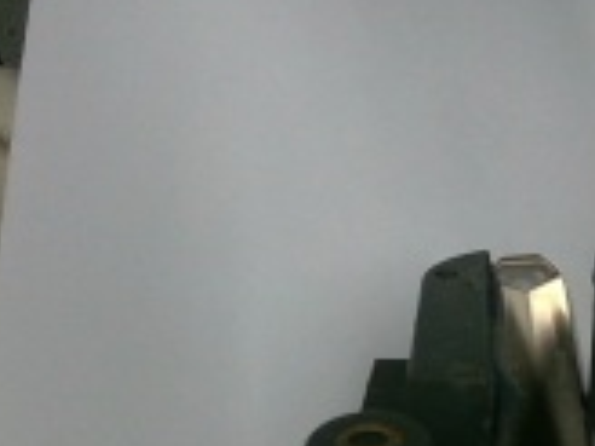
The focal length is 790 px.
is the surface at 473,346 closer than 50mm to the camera No
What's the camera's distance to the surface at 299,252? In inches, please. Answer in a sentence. Seen from the camera, the surface at 299,252 lies at a depth of 4.9in.
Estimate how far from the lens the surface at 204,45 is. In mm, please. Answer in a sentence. The surface at 204,45 sits 149mm from the camera.
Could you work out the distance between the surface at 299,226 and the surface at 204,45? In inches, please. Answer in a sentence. Taking depth into account, the surface at 299,226 and the surface at 204,45 are 1.6in apart.
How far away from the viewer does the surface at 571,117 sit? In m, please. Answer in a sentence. The depth of the surface at 571,117 is 0.129m.
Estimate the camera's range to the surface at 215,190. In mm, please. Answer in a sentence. The surface at 215,190 appears at a camera distance of 134mm.
